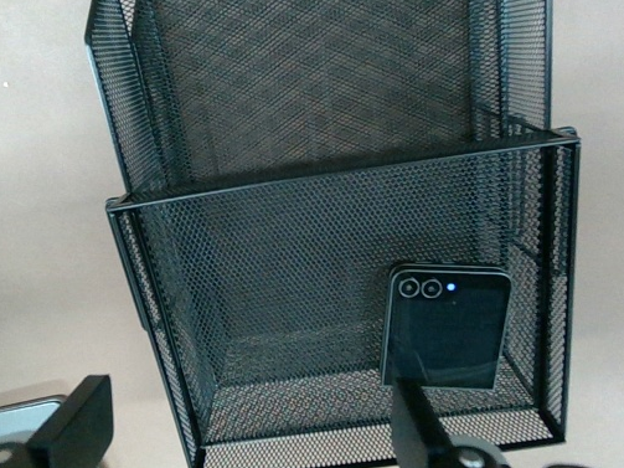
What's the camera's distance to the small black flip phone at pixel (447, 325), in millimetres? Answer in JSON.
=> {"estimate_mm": 297}
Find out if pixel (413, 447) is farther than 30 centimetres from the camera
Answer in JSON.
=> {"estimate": false}
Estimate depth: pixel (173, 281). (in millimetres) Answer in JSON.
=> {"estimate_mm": 330}
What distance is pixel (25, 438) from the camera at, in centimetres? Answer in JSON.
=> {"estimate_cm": 48.9}
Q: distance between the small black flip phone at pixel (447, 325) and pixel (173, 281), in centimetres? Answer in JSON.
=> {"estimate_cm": 18.3}
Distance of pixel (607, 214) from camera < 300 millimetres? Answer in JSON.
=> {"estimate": false}
